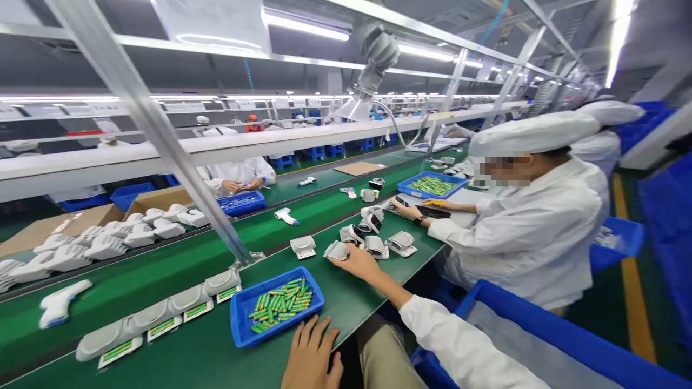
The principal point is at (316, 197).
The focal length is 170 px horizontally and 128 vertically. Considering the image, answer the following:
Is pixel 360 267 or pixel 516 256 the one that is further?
pixel 516 256

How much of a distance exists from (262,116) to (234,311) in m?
4.854

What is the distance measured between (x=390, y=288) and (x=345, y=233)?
0.270 meters

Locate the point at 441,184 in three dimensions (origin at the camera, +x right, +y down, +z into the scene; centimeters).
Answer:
(82.2, -11.0, 112.3)

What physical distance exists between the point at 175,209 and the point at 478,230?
1344 millimetres

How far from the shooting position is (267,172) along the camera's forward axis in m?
1.333

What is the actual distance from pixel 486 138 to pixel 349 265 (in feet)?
2.010

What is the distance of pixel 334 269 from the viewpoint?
582mm

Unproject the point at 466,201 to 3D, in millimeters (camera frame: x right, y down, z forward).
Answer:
(734, 30, 835)

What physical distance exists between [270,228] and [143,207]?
1.496 meters

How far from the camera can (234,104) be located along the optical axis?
3637mm

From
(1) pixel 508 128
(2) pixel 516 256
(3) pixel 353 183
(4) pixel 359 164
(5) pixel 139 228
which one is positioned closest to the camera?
(1) pixel 508 128

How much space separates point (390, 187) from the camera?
1110mm

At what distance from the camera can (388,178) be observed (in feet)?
4.025

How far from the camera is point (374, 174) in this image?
1332mm

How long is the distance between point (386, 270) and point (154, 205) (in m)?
1.991

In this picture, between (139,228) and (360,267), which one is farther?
(139,228)

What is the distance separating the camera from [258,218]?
2.864 ft

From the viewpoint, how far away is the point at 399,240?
0.590 meters

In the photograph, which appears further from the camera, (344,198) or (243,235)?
(344,198)

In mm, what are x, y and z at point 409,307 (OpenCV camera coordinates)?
(190, 301, 349)

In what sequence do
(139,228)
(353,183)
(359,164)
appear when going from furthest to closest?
(359,164) > (353,183) > (139,228)

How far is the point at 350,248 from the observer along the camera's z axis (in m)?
0.525
